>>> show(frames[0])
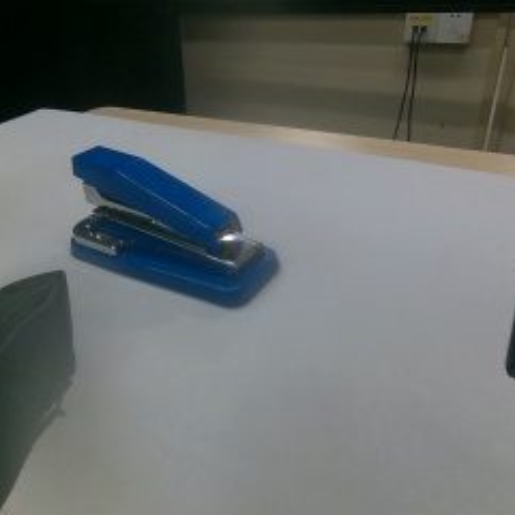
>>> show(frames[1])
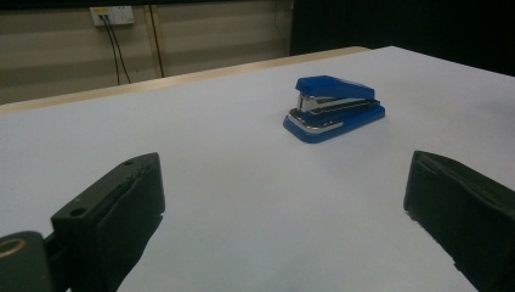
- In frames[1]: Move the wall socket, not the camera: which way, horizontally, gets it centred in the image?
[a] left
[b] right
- b
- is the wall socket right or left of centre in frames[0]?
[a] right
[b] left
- a
